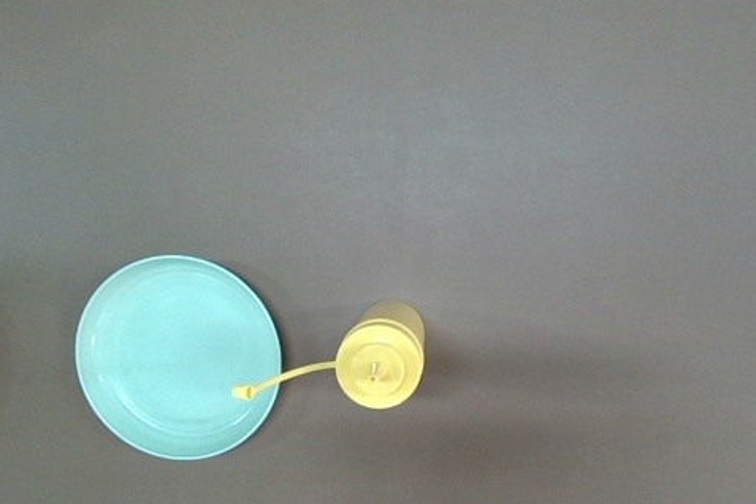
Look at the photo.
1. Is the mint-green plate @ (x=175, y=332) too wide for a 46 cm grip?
no
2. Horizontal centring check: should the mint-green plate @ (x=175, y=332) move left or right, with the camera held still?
right
